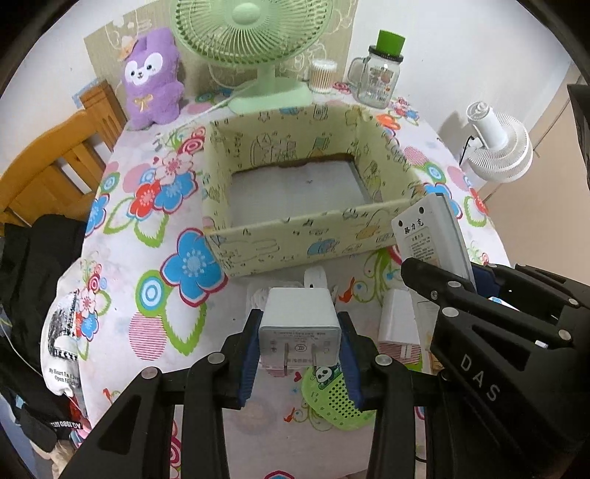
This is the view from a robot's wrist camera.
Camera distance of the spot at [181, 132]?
Its depth is about 337 millimeters.
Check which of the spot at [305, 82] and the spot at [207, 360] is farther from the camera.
The spot at [305, 82], by depth.
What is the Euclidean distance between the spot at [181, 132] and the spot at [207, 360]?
About 421 millimeters apart.
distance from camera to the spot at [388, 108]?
Looks like 408 millimeters.
